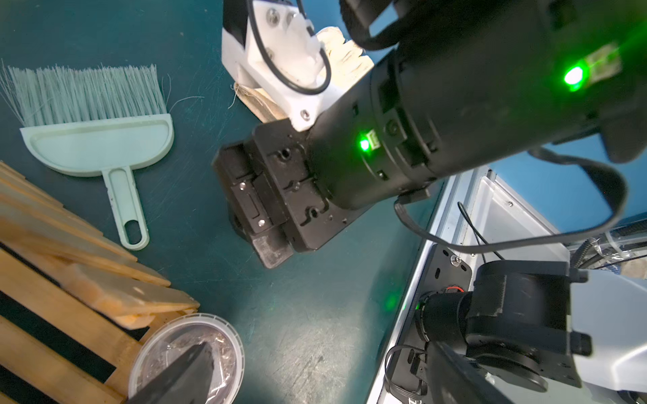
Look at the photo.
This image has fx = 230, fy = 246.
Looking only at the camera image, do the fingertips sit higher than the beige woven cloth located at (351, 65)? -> No.
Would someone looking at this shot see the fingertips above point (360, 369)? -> Yes.
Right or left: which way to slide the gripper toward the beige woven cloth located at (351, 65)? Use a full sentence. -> To reach the beige woven cloth, the hand has to go right.
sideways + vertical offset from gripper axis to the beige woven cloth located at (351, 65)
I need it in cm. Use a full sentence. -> In the tool frame, pointing the fingers straight at the beige woven cloth located at (351, 65) calls for a shift of 5.1cm right and 12.9cm up.
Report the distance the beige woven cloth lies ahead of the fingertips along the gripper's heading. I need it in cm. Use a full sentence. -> Projected onto the approach axis, the distance from the fingertips to the beige woven cloth comes to 35.1cm.
